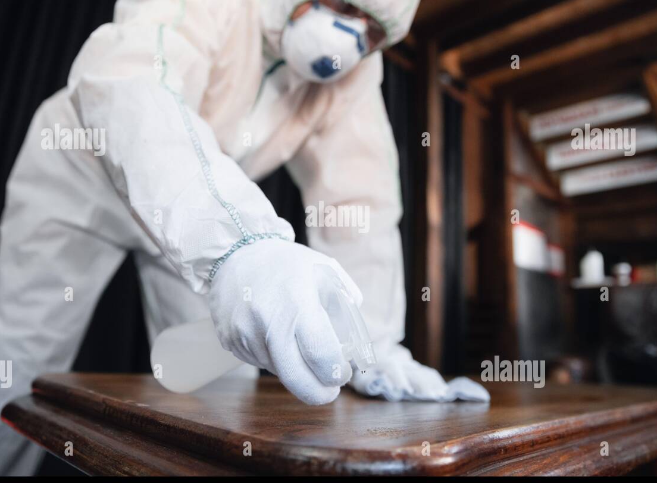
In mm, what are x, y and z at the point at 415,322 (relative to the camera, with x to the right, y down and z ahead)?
(501, 470, 2975)

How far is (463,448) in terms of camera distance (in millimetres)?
365

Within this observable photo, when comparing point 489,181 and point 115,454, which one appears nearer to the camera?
point 115,454

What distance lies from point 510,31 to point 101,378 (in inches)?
128

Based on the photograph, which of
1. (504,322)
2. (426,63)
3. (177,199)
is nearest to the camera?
(177,199)

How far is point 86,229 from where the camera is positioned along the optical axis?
991 millimetres

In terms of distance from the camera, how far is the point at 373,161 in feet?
3.73

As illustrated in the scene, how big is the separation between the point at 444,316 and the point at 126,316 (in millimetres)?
2288

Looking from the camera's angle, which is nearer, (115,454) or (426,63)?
(115,454)

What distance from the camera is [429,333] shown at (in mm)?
2897

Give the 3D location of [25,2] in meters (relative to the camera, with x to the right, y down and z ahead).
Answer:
(-0.93, -0.74, 1.61)

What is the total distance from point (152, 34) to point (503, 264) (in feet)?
11.7

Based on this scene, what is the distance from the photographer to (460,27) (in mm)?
2877

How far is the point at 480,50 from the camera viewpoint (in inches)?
139

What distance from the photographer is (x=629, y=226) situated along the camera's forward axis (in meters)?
5.13

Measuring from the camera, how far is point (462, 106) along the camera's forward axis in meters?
3.79

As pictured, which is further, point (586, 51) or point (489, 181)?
point (489, 181)

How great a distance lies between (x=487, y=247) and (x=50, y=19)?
3.36 metres

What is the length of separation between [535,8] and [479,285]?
2.10 meters

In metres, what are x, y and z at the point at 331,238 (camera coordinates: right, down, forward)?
(0.01, -0.01, 1.10)

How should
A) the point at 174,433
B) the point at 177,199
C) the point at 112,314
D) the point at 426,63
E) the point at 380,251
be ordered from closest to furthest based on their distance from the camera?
the point at 174,433, the point at 177,199, the point at 380,251, the point at 112,314, the point at 426,63

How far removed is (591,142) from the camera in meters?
4.63

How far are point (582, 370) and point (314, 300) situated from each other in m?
2.48
